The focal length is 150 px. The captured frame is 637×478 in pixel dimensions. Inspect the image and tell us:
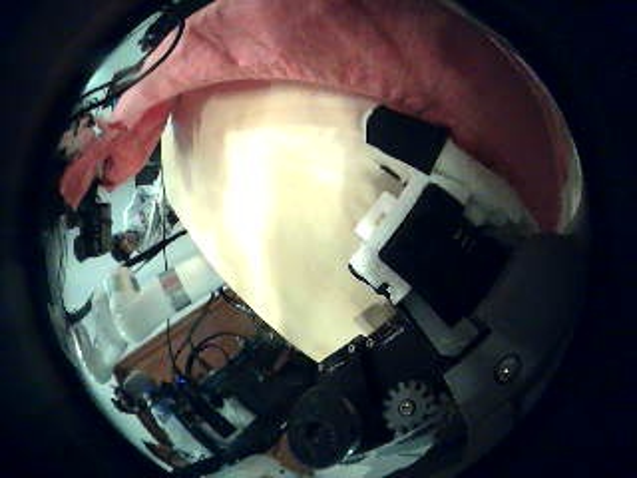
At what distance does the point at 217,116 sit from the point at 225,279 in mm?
250

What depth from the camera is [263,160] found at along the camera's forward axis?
90 mm

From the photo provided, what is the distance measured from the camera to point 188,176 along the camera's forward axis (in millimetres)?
190

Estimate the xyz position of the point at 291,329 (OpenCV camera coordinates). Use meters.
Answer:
(-0.027, 0.118, 0.166)

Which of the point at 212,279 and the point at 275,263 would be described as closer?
the point at 275,263

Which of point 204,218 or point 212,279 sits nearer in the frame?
point 204,218

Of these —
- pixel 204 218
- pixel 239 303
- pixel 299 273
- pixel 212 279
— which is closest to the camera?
pixel 299 273

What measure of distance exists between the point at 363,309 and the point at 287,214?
0.080 metres

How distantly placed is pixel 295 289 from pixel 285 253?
0.035 m

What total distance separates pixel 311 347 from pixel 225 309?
1606 mm

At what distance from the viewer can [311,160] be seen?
0.072 metres

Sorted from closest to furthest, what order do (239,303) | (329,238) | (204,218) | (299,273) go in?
(329,238) → (299,273) → (204,218) → (239,303)

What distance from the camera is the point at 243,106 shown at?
8.1 centimetres

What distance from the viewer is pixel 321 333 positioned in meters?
0.131

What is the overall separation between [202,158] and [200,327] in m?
1.685

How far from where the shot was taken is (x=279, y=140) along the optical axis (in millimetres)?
77

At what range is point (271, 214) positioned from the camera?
104 mm

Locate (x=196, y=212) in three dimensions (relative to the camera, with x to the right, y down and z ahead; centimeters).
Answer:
(-20.2, -3.9, 21.5)

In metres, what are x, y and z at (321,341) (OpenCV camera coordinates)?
(0.009, 0.113, 0.138)

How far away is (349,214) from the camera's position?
0.072 metres

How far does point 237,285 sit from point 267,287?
9.6cm

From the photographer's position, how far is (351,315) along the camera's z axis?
3.88 inches

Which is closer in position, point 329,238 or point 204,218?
point 329,238
